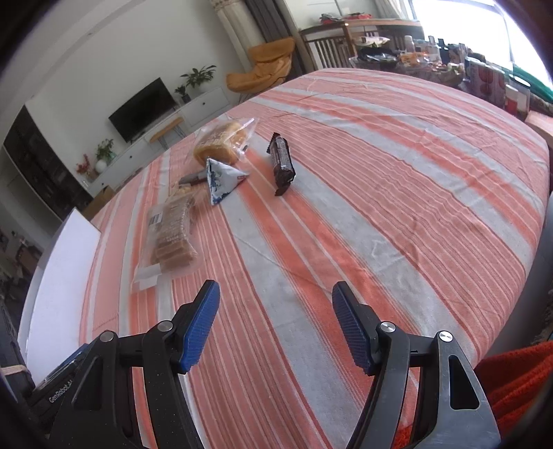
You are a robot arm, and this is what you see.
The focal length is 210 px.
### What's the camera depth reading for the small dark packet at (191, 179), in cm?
Approx. 31.3 centimetres.

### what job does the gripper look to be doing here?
It looks set to pick up small wrapped packs from a striped cloth surface.

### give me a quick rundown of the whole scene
A black two-fingered gripper is over a large surface covered in pink and grey striped cloth, with a few wrapped packs toward the far left and middle. Behind it are a tan armchair, a dark screen by the wall and a cluttered area near bright windows.

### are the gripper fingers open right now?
Yes, they're apart.

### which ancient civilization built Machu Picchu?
Machu Picchu was built by the Inca in the 15th century.

